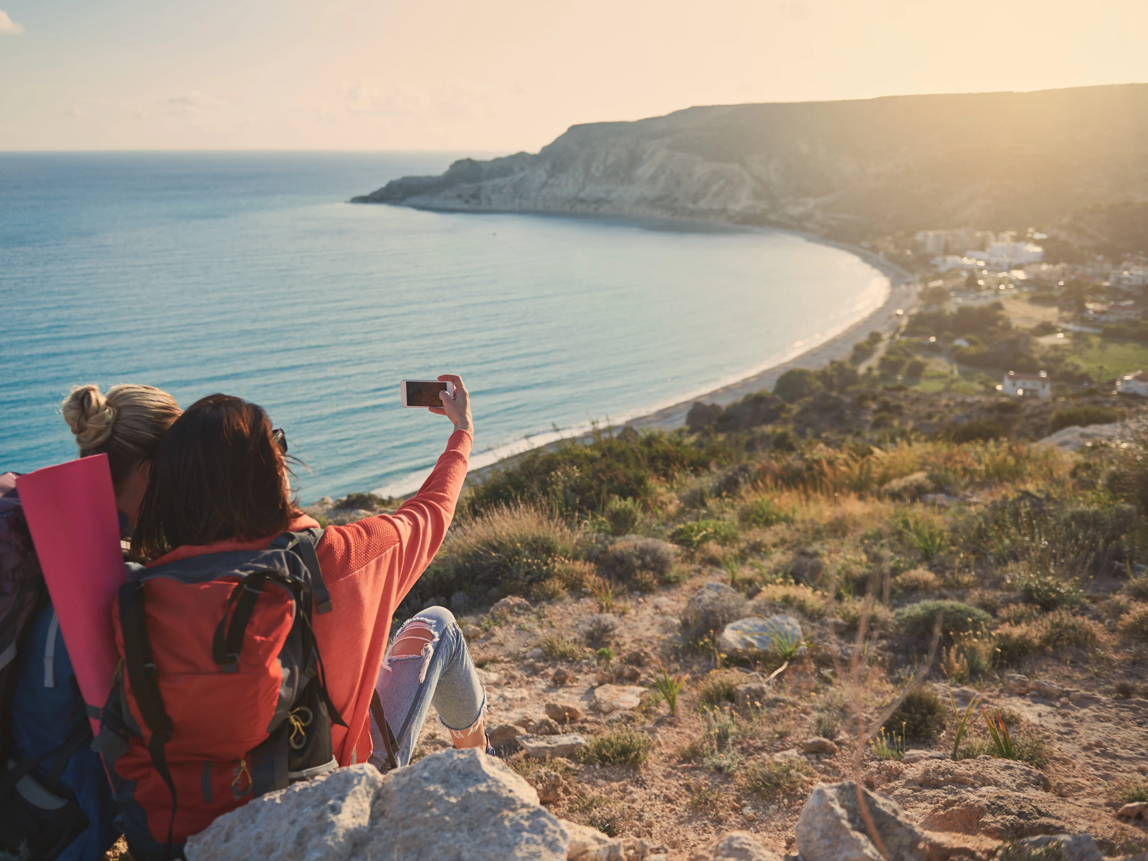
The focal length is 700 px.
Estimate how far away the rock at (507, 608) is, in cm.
477.7
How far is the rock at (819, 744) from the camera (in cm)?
299.8
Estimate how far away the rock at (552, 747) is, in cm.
307.8
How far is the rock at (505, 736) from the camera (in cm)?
321.9
